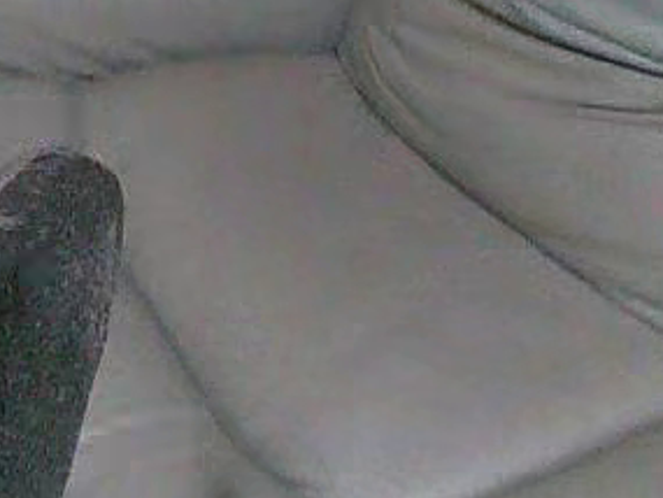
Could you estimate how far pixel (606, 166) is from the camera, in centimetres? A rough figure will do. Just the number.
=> 70
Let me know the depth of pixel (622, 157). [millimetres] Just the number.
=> 690
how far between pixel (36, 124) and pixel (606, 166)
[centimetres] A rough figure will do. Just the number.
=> 46
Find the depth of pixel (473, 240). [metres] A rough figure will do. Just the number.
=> 0.73
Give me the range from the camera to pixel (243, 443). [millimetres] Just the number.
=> 578
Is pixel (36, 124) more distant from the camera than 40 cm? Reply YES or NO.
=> YES
